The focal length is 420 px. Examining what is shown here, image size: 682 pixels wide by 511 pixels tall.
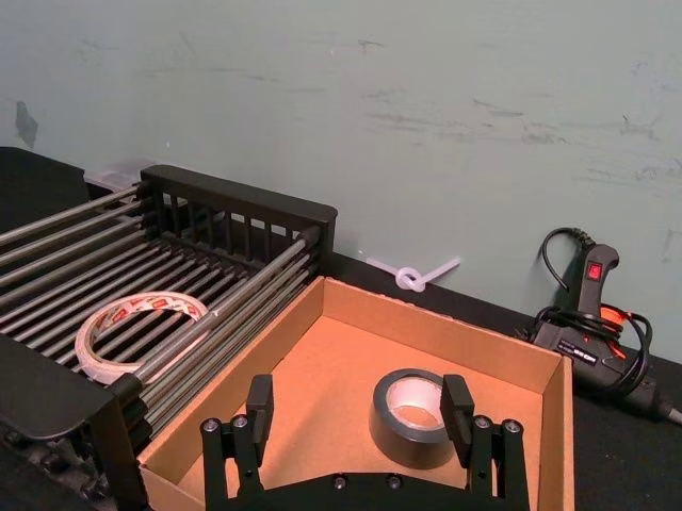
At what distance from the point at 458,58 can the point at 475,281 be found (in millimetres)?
206

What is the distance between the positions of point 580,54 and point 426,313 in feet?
0.728

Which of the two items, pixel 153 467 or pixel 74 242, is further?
pixel 74 242

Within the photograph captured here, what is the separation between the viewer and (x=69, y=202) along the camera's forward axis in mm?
561

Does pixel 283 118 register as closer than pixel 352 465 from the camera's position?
No

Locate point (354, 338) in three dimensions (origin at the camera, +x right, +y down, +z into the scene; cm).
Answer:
(0.9, 6.6, 36.2)

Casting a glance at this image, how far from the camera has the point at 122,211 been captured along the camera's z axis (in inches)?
16.15

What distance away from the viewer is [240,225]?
478mm

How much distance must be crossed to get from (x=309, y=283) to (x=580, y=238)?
0.234 metres

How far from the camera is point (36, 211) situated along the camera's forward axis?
0.537 metres

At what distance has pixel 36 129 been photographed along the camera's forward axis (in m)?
0.687

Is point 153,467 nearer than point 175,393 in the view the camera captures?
Yes

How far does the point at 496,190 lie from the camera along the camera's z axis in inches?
14.60

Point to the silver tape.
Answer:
(412,418)

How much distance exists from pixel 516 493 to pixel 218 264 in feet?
1.148

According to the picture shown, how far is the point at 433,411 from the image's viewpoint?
0.970 feet

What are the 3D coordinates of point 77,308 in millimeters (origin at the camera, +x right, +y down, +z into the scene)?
(-229, 40, 358)

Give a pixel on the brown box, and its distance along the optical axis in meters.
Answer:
(309, 367), 0.328 meters

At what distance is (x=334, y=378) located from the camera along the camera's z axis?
12.59 inches
